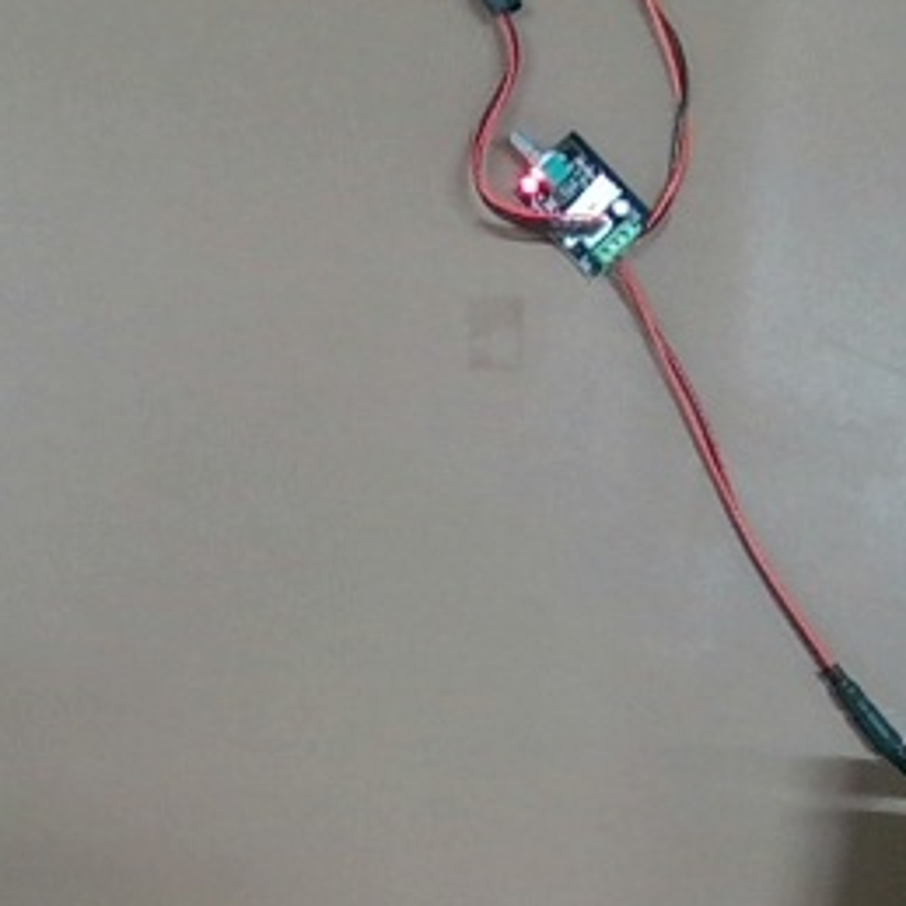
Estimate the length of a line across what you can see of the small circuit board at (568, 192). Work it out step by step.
Actual size: about 5.4 cm
Edges: (530, 154), (624, 248)
Apparent size = sqrt((624 - 530)^2 + (248 - 154)^2) = 133 px
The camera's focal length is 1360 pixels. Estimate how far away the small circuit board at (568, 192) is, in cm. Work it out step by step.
Distance from the camera = focal length * actual size / apparent size = 1360 * 5.4 / 133 = 55.2 cm
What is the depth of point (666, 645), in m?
0.575
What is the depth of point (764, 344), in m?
0.562
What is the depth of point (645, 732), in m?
0.579
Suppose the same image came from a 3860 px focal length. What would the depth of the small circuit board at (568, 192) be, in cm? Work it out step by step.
Distance from the camera = focal length * actual size / apparent size = 3860 * 5.4 / 133 = 156.7 cm
